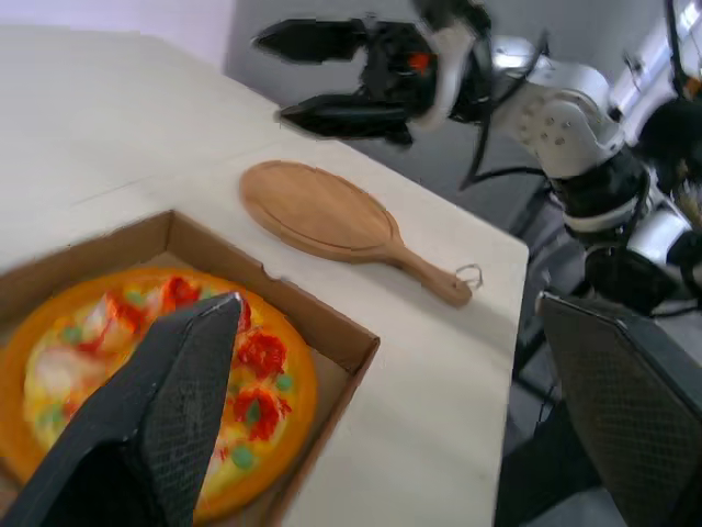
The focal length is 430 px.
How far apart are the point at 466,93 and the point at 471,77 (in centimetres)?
1.1

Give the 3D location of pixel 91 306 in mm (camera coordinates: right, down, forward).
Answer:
(-151, 25, 247)

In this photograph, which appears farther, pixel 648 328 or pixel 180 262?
pixel 180 262

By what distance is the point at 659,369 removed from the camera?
6.4 cm

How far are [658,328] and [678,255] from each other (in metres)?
0.311

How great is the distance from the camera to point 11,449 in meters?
0.184

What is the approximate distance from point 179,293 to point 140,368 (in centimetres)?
22.8

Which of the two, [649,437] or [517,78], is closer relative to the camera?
[649,437]

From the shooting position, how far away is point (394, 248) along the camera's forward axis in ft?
1.549

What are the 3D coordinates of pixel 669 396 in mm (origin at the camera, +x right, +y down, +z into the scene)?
(46, 19, 62)

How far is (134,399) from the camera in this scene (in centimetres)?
6.0

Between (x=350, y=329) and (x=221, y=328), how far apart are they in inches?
8.78

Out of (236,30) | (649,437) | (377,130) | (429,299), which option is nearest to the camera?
(649,437)

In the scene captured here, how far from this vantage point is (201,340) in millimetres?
76

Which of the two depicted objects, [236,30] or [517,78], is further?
[236,30]

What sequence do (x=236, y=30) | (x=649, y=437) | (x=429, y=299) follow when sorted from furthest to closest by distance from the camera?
(x=236, y=30) > (x=429, y=299) > (x=649, y=437)

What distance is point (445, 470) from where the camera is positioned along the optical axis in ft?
0.906

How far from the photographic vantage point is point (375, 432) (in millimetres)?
273

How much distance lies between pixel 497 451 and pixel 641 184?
224 millimetres

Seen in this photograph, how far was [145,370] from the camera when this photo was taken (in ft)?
0.212

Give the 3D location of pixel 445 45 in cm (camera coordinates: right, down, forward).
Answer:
(5.6, -13.1, 25.7)

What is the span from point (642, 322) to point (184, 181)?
43.9 centimetres

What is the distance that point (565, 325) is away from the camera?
8.8 cm
